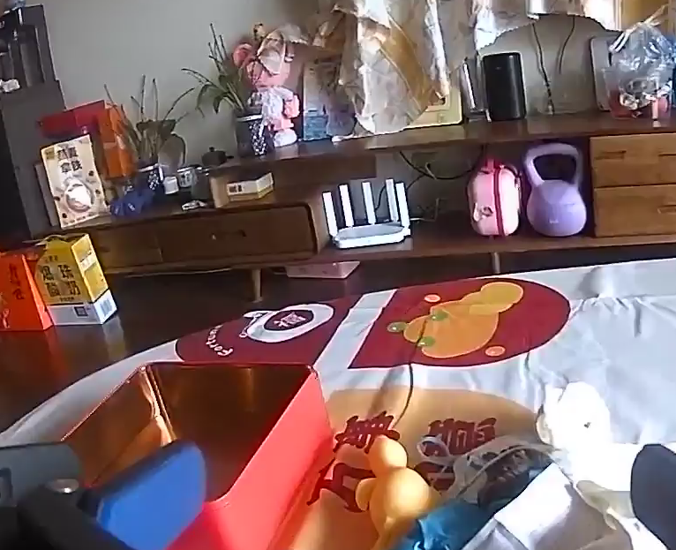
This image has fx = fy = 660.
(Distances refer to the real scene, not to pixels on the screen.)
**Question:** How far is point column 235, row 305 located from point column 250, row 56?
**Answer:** 0.85 meters

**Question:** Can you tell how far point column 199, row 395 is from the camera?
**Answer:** 0.59 meters

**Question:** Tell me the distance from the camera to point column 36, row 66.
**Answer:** 2.46 meters

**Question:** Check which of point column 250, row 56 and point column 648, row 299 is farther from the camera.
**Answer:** point column 250, row 56

